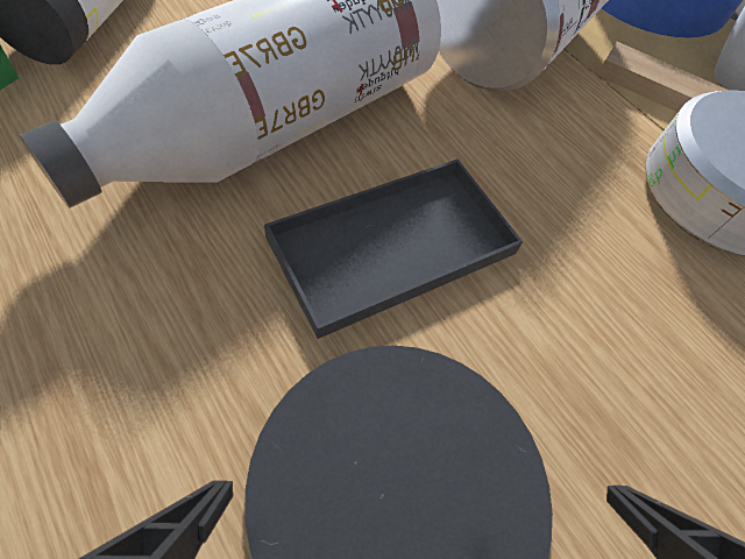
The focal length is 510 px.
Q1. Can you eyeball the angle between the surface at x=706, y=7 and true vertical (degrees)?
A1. about 0 degrees

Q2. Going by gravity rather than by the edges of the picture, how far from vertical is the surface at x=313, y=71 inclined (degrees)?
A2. about 32 degrees

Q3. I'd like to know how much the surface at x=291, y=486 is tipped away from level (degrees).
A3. about 0 degrees

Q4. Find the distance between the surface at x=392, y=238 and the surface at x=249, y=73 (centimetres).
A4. about 8.9 cm

